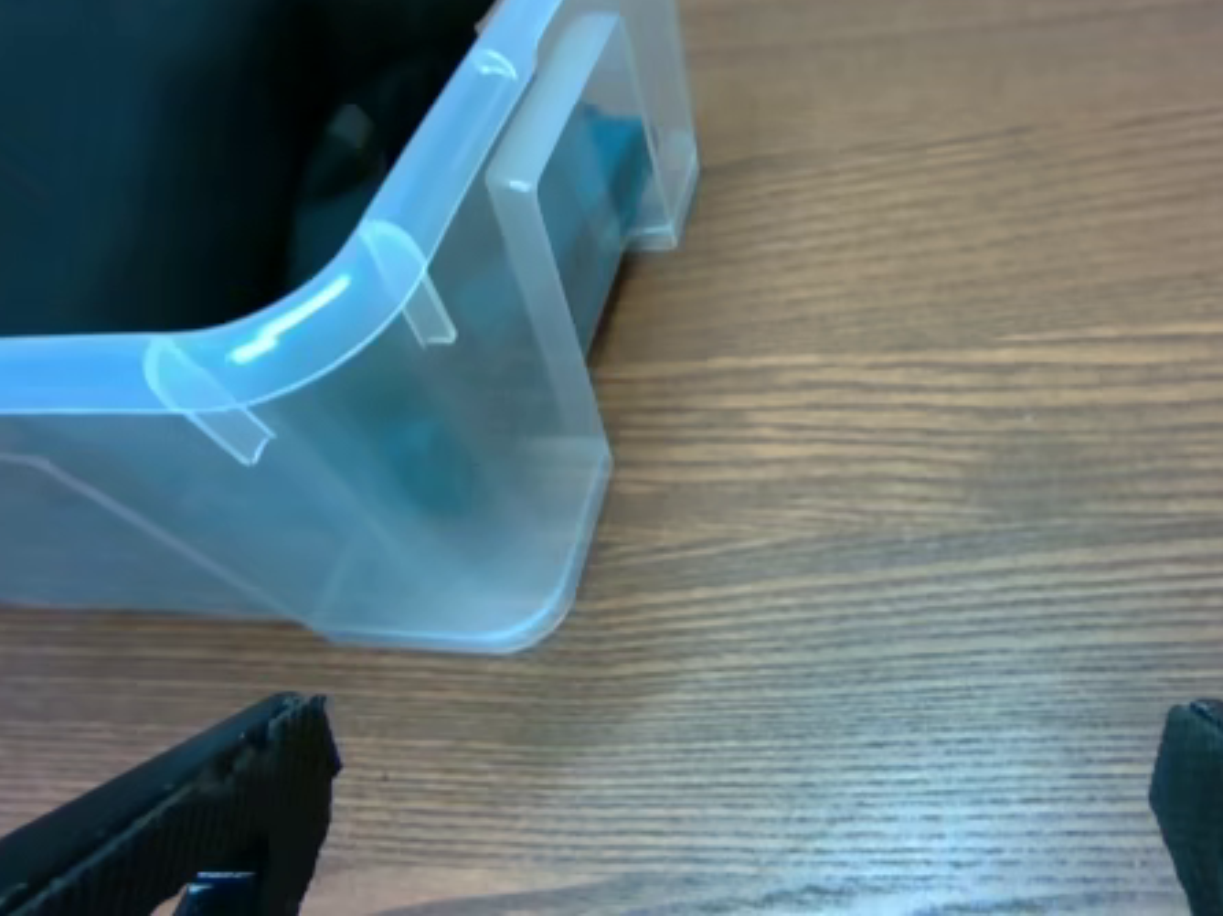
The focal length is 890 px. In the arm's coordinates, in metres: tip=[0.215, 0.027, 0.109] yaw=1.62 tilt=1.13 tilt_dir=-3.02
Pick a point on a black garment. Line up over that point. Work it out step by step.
Black garment: pixel (176, 83)
Going straight down, the gripper lands: below the picture
Error right in the picture ~ -0.156 m
Error up in the picture ~ 0.186 m
Picture right, in the arm's axes = (cos(yaw), sin(yaw)) = (cos(1.62), sin(1.62)) = (-0.049, 0.999)
Picture up, in the arm's axes = (-sin(yaw), cos(yaw)) = (-0.999, -0.049)
Move = error right * picture right + error up * picture up = -0.156 * (-0.049, 0.999) + 0.186 * (-0.999, -0.049) = (-0.178, -0.165) m
New position = tip + move = (0.215, 0.027) + (-0.178, -0.165) = (0.037, -0.138) m
Distance to move = sqrt((-0.178)**2 + (-0.165)**2) = 0.243 m
Lined up before moving (within 0.02 m)? 0.243 >= 0.02, so no
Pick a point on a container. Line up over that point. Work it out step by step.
Container: pixel (322, 464)
Going straight down, the gripper lands: below the picture
Error right in the picture ~ -0.088 m
Error up in the picture ~ 0.069 m
Picture right, in the arm's axes = (cos(yaw), sin(yaw)) = (cos(1.62), sin(1.62)) = (-0.049, 0.999)
Picture up, in the arm's axes = (-sin(yaw), cos(yaw)) = (-0.999, -0.049)
Move = error right * picture right + error up * picture up = -0.088 * (-0.049, 0.999) + 0.069 * (-0.999, -0.049) = (-0.065, -0.091) m
New position = tip + move = (0.215, 0.027) + (-0.065, -0.091) = (0.150, -0.064) m
Distance to move = sqrt((-0.065)**2 + (-0.091)**2) = 0.112 m
Lined up before moving (within 0.02 m)? 0.112 >= 0.02, so no
